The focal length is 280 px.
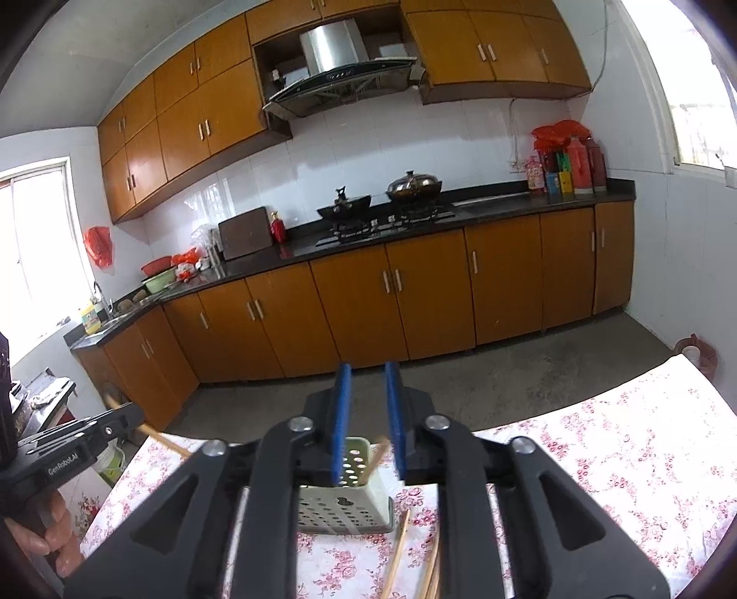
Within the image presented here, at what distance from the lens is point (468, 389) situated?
1.270 meters

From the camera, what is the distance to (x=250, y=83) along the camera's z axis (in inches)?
45.04

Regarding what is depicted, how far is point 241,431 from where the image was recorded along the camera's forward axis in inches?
52.48

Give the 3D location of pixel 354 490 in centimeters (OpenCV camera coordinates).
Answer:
(-1.1, 16.2, 20.3)

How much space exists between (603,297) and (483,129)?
129.4 centimetres

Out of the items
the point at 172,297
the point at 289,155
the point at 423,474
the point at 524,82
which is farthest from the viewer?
the point at 289,155

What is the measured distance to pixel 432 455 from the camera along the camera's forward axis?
0.070 meters

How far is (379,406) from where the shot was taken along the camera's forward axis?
1335 millimetres

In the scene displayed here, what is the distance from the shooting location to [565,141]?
3.932 ft

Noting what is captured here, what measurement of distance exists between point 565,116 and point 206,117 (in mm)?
2402

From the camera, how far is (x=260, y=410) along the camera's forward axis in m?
1.485

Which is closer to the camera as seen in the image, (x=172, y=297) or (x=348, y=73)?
(x=348, y=73)

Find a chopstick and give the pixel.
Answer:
(376, 458)

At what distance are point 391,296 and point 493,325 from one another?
576 millimetres

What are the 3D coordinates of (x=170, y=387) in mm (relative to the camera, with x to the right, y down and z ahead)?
(-1287, 567, 1462)

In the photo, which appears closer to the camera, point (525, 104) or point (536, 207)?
point (536, 207)

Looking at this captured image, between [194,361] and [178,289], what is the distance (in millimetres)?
515

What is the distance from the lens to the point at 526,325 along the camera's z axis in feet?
4.555
